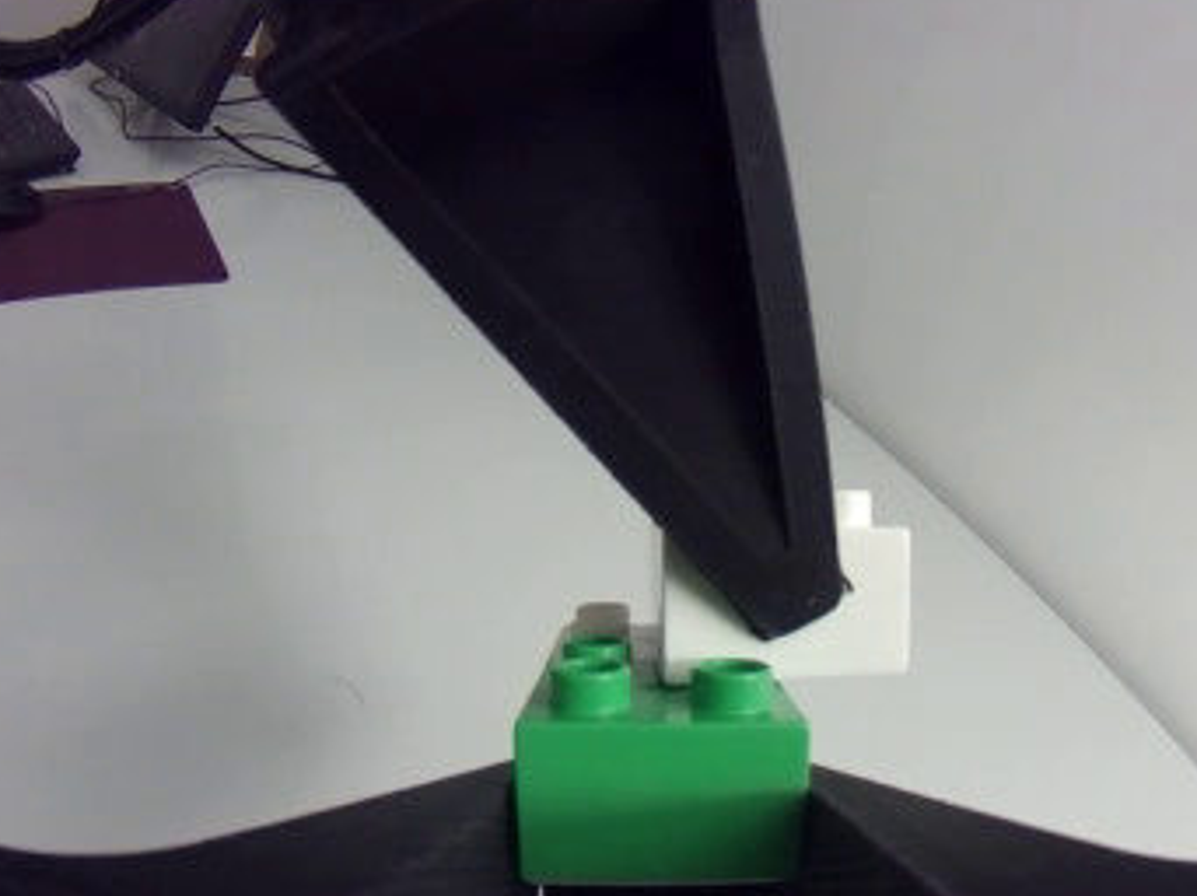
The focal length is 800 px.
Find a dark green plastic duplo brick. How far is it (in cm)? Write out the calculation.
Position in the image: (656, 778)
Edge pixels: (516, 761), (806, 761)
Apparent size = 806 - 516 = 290 px
True size: about 3.1 cm
Depth = focal length * true size / apparent size = 800 * 3.1 / 290 = 8.6 cm
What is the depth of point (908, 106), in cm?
65.0
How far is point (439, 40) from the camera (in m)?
0.06
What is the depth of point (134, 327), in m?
0.43
